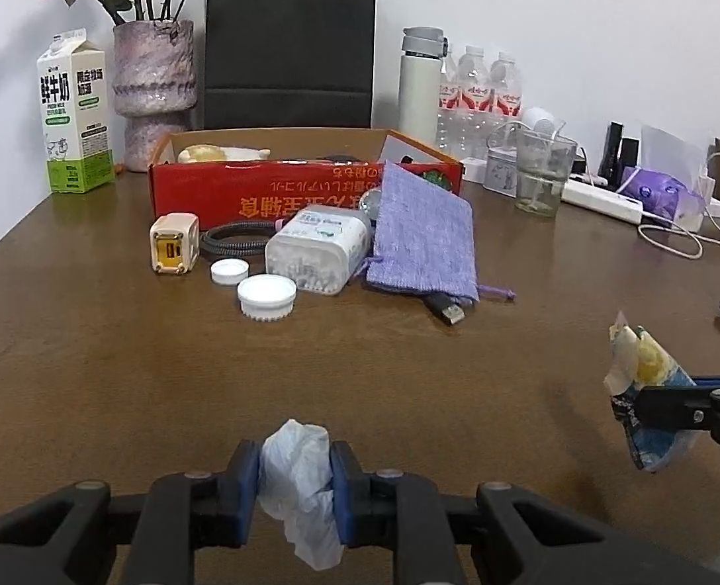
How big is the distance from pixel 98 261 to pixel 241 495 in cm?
38.7

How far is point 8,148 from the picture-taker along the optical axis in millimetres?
721

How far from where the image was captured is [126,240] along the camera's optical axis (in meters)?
0.46

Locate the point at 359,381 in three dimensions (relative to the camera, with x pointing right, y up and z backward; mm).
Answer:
(0, -52, -288)

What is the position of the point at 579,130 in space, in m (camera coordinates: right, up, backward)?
(0.475, 0.349, -0.945)

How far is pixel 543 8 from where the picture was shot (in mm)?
810

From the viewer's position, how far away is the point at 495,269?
1.517 ft

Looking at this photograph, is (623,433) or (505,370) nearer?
(623,433)

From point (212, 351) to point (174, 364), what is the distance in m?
0.03

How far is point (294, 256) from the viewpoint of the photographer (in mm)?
372

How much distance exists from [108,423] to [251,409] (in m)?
0.08

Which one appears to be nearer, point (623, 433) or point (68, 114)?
point (623, 433)

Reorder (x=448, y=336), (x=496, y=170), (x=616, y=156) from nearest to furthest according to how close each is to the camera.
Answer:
1. (x=448, y=336)
2. (x=496, y=170)
3. (x=616, y=156)

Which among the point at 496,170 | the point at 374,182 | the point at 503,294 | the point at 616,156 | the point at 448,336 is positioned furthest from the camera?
the point at 616,156

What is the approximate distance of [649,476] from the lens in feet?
0.76

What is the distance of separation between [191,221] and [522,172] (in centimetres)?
46.1

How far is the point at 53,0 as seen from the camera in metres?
0.63

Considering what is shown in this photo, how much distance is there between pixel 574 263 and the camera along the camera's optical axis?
505mm

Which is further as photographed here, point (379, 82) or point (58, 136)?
point (379, 82)

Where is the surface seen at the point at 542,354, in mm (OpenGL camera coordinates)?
(131, -42, -334)

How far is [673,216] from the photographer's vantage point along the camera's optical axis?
698 mm

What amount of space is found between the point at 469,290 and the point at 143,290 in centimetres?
26.0

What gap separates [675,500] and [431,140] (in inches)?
25.22
